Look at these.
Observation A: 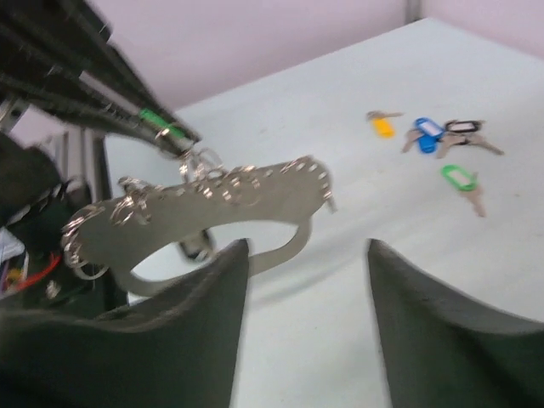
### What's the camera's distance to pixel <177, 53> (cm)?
69.4

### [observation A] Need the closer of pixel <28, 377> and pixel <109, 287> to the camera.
pixel <28, 377>

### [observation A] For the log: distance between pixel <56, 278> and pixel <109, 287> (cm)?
6.6

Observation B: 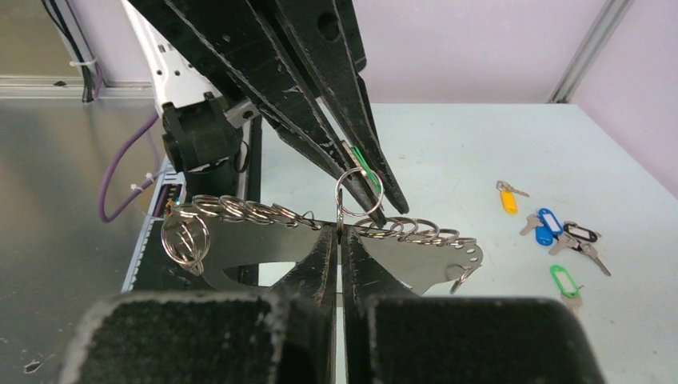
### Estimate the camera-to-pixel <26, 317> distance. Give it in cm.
36.2

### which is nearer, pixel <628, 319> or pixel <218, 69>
pixel <218, 69>

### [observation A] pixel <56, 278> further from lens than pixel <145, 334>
Yes

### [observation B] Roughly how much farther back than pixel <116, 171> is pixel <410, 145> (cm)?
10.5

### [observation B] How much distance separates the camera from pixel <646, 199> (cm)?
57.5

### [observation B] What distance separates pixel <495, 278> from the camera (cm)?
44.6

